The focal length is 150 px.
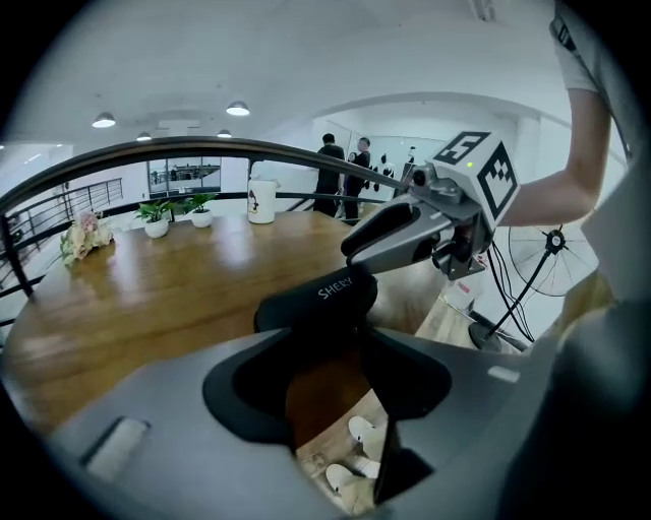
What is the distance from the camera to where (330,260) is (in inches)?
12.44

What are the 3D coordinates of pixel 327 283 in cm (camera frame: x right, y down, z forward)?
(0.0, 2.7, 14.6)

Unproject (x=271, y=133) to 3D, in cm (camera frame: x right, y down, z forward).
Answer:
(-146.8, -320.4, 324.1)

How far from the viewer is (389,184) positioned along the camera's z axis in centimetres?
122.1

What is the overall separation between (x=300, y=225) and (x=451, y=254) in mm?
411

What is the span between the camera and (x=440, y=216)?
119mm

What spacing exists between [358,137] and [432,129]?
1.757 meters

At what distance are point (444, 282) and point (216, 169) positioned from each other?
5991 mm

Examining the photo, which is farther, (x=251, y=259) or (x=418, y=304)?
(x=251, y=259)

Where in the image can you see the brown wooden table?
(141,296)

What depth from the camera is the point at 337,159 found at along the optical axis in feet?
2.529

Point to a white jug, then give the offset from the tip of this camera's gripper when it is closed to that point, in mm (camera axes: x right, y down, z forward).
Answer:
(261, 202), offset (-195, -206, 297)

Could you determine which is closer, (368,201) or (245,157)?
(245,157)

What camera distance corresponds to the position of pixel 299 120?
8.334 feet

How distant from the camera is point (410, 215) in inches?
6.24

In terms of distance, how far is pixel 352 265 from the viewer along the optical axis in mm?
143

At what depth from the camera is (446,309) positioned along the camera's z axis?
1273 millimetres

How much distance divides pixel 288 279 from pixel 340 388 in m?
0.168

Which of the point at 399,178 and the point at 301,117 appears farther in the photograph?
the point at 399,178
